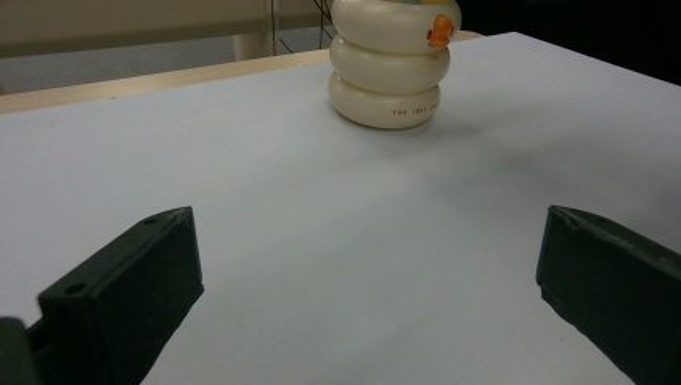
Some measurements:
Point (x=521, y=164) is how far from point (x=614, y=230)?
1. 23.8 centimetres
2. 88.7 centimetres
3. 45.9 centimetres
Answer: 1
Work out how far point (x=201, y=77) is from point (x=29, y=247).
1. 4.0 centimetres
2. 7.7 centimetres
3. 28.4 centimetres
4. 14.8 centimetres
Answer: 3
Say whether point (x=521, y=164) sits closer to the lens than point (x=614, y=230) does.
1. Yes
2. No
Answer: 2
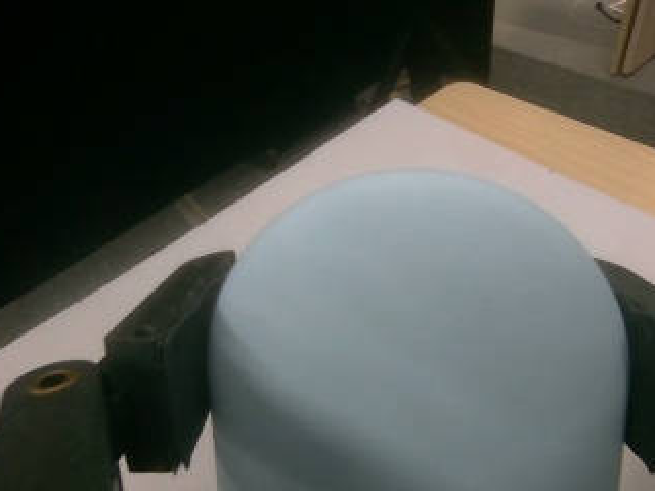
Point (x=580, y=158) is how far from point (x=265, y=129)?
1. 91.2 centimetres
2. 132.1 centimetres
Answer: 1
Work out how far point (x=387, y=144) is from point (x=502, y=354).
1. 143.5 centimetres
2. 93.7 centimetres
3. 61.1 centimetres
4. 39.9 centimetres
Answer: 4
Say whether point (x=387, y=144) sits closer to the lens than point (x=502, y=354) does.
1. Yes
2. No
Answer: 2
